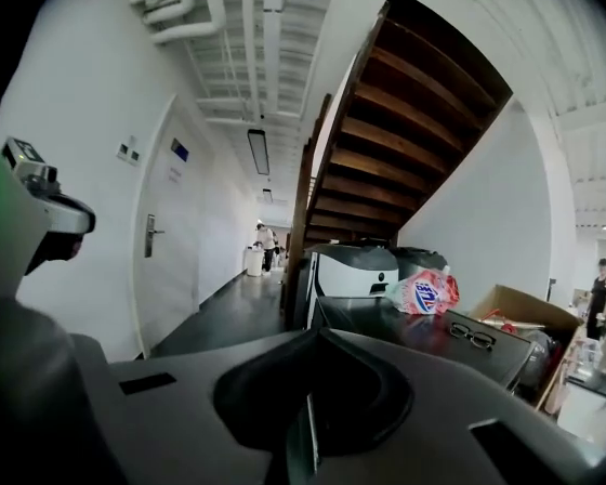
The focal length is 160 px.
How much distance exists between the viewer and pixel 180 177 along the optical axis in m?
1.383

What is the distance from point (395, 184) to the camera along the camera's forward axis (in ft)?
4.954

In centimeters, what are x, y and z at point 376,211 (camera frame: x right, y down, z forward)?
(88.0, -38.2, 184.8)

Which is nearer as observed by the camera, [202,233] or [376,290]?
[376,290]

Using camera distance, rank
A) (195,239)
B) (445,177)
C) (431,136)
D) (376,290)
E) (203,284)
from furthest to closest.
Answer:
1. (203,284)
2. (195,239)
3. (445,177)
4. (431,136)
5. (376,290)

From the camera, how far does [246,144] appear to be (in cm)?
245.5

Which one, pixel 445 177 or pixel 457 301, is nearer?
pixel 457 301

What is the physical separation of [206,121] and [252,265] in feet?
12.512

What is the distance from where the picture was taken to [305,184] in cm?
199.9

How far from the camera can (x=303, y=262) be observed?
1.269 metres

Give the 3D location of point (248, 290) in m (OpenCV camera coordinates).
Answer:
(-1.121, 0.969, 3.179)

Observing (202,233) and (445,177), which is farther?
(202,233)

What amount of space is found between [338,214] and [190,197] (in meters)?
1.732

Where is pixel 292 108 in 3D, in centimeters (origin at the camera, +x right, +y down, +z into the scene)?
(-14.6, -156.3, 162.6)

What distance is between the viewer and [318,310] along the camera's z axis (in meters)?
0.551

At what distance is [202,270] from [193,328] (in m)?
0.852

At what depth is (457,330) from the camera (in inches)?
12.79

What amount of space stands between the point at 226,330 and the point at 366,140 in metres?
2.335

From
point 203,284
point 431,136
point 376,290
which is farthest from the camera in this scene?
point 203,284

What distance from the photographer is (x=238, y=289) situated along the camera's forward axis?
316.4 centimetres

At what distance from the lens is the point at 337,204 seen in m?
1.781

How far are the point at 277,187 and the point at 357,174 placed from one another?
3100mm

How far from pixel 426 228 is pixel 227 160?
305.6 centimetres
